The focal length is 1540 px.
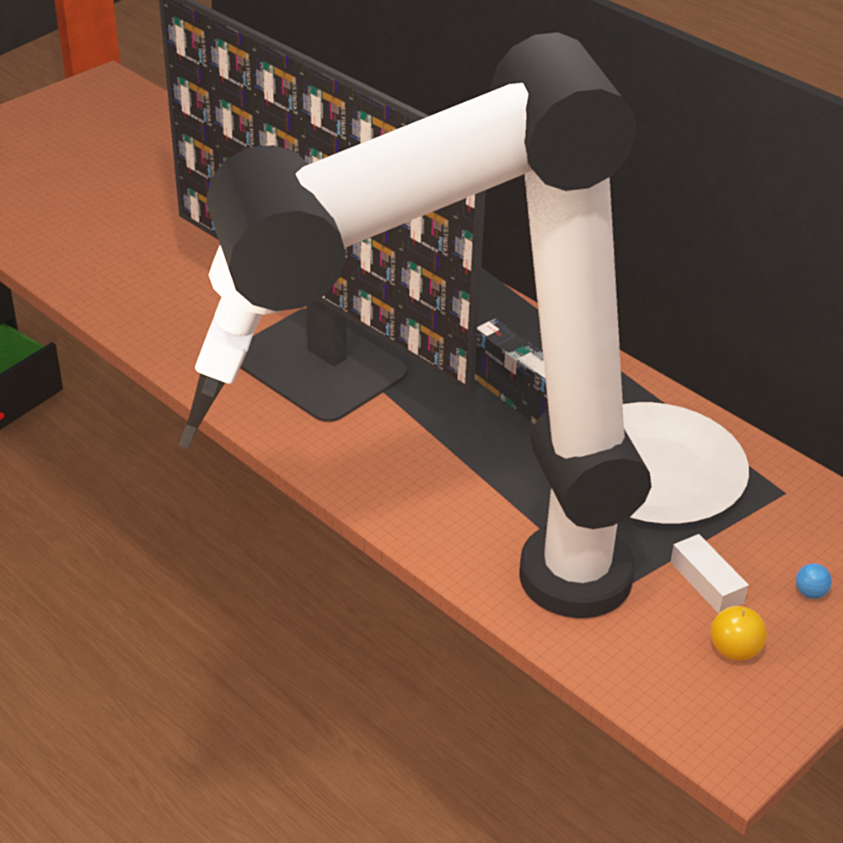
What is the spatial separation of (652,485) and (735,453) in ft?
0.409

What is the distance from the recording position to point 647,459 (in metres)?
2.057

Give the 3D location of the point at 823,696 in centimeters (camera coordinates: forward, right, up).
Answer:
(175.7, 45.9, -31.4)

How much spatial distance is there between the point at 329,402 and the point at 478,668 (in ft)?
2.655

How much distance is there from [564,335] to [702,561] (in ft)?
1.410

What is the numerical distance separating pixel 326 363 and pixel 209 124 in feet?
1.211

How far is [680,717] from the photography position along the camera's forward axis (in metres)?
1.729

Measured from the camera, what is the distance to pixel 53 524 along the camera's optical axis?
2.997 m

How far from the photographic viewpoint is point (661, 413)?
2.108 m

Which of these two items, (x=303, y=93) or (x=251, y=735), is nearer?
(x=303, y=93)

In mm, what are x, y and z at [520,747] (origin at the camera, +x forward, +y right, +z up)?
(2612, 168, -553)

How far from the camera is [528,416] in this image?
2.115m

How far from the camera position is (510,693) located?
2.701m

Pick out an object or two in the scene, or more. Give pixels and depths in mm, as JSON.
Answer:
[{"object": "box", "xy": [512, 369], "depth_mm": 2101}, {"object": "block", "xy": [709, 573], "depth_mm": 1859}]

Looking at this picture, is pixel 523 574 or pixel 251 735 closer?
pixel 523 574

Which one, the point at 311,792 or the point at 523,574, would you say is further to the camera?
the point at 311,792

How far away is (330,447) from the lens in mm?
2067

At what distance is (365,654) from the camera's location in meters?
2.762
